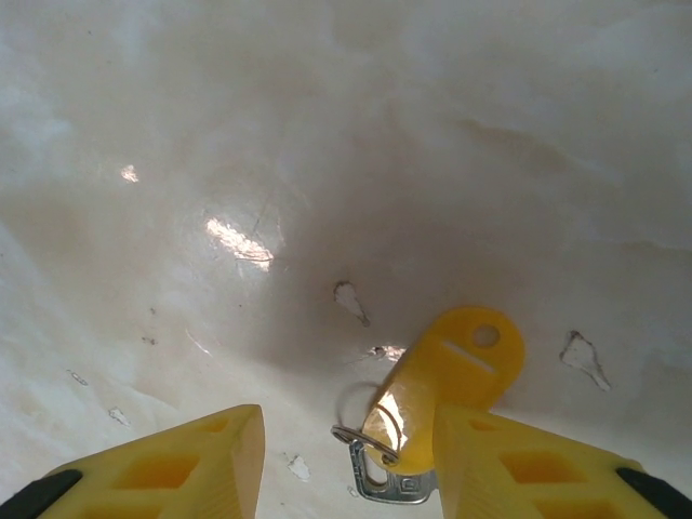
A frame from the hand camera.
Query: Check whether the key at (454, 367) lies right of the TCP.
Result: Yes.
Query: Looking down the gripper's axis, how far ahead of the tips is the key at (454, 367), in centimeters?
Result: Around 0.7 centimeters.
